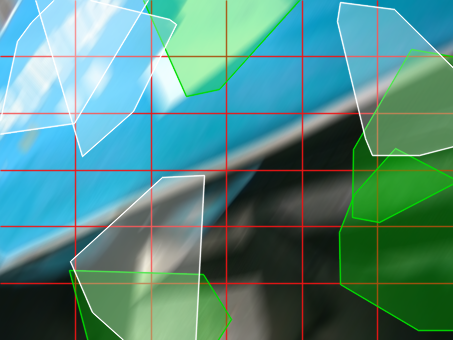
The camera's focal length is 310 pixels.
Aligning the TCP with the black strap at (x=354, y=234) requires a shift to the right.
